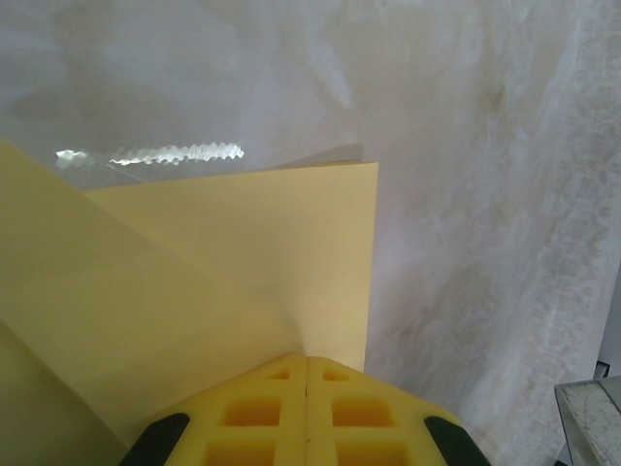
**Question:** Please compute the straight-line distance between the sheet at (x=243, y=252) and the point at (x=275, y=120).
**Answer:** Roughly 26 mm.

**Question:** The point at (x=401, y=50) further away than the sheet at (x=243, y=252)? Yes or no?
**Answer:** Yes

**Question:** How far back from the lens is the point at (x=63, y=265)?
**Answer:** Estimated at 54 mm.

